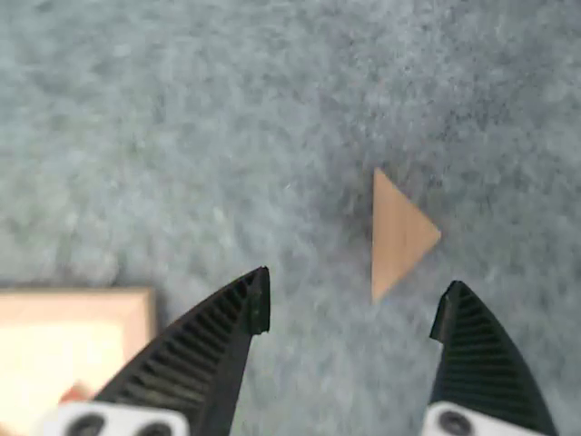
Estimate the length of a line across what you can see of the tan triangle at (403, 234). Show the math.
Physical size ≈ 2.5 cm
Endpoints: (372, 234), (440, 235)
Size in the image = √((440 − 372)² + (235 − 234)²) = 68 px
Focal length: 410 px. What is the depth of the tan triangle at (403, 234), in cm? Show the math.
Depth = focal length × physical size ÷ size in the image = 410 × 2.5 ÷ 68 = 15.1 cm
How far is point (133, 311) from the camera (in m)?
0.156
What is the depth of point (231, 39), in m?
0.154
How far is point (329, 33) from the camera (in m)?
0.154
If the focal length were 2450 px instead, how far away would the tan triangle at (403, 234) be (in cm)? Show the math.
Depth = focal length × physical size ÷ size in the image = 2450 × 2.5 ÷ 68 = 90.1 cm
